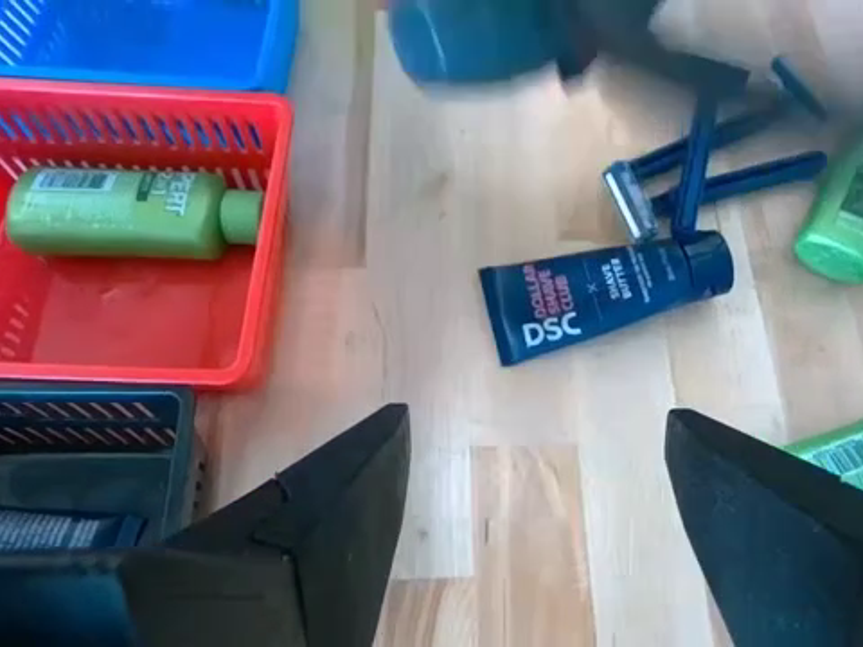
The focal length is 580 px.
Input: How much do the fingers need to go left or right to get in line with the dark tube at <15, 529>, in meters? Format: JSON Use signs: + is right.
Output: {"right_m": -0.172}
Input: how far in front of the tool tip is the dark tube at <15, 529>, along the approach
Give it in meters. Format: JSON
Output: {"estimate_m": 0.065}
